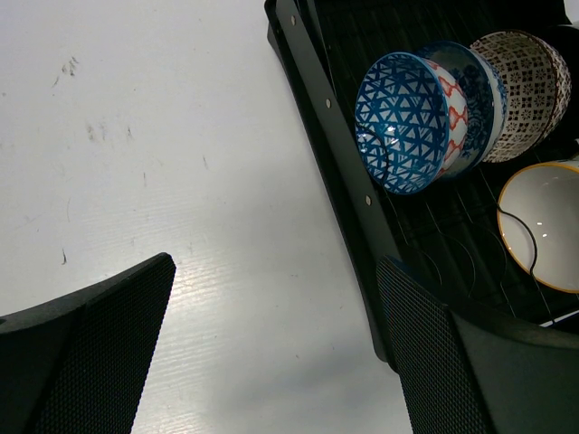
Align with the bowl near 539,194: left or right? right
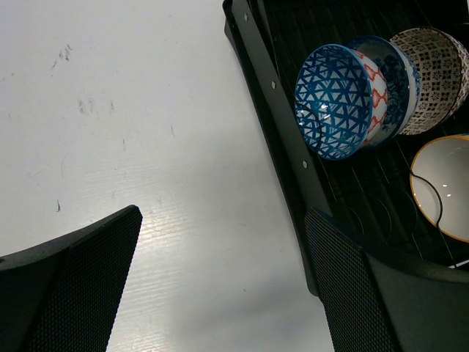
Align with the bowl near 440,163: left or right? right
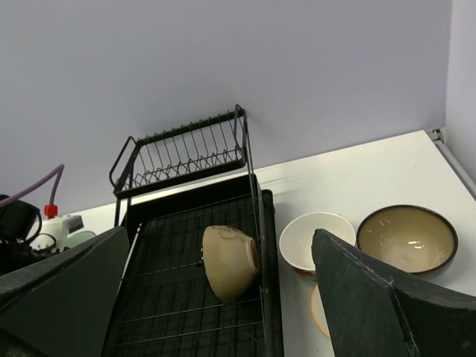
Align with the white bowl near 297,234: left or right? right
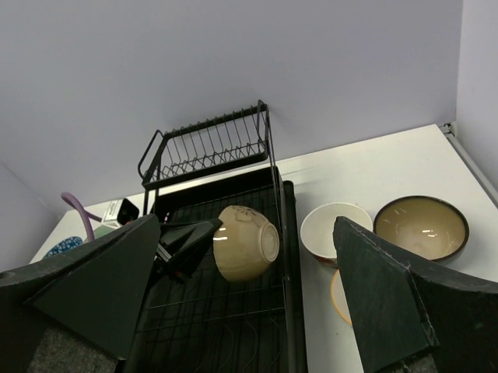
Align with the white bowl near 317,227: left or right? right
